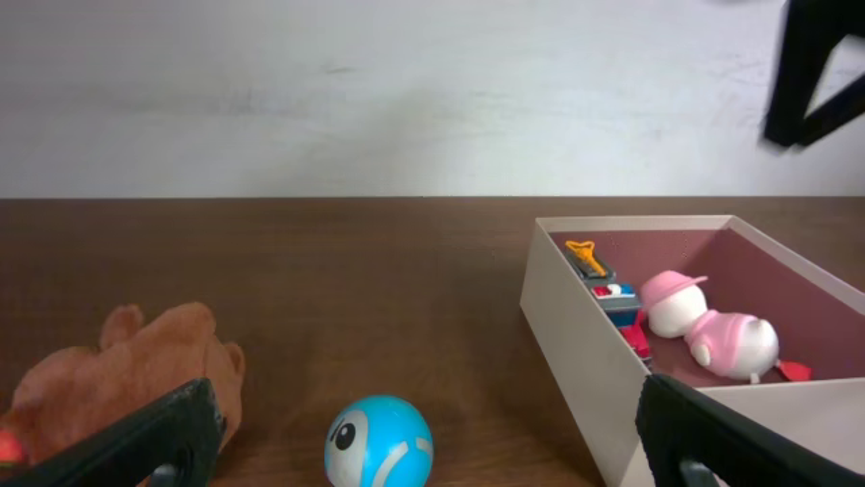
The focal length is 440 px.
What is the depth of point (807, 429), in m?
0.23
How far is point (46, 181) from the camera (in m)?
0.55
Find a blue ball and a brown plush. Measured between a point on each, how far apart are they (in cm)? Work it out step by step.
Blue ball: pixel (380, 437), depth ≈ 22.0 cm
Brown plush: pixel (88, 386), depth ≈ 22.2 cm
Difference in the image plane ≈ 15.2 cm
Depth difference = 22.2 - 22.0 = 0.2 cm
Distance = sqrt(difference in the image plane^2 + depth difference^2) = sqrt(15.2^2 + 0.2^2) = 15.2 cm
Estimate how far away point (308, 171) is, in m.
0.59
